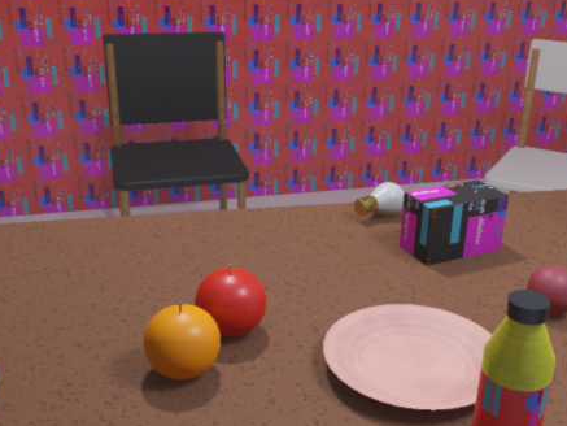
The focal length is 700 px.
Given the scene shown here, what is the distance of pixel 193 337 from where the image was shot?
2.120 feet

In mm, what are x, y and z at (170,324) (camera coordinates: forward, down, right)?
(651, 103, -105)

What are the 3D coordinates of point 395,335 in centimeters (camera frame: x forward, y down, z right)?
(74.5, 13.1, 11.9)

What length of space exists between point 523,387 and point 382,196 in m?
0.532

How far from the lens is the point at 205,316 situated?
0.669m

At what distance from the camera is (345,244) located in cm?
96.0

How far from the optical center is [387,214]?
103.8 cm

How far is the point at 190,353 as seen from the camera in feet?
2.113

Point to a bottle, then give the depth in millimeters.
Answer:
[513, 392], 518 millimeters

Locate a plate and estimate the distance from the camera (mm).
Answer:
(408, 355), 712 mm

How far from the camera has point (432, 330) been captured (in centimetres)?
74.6

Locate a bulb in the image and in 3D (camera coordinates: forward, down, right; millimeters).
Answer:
[382, 200], at (1021, -18, 143)

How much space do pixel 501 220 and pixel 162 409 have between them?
0.524 metres

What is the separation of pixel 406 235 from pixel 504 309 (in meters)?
0.177

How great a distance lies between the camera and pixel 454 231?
2.959 ft

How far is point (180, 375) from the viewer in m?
0.655

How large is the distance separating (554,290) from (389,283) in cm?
19.2

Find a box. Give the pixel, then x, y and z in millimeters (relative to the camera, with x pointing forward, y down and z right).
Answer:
(452, 221), at (893, 11, 215)
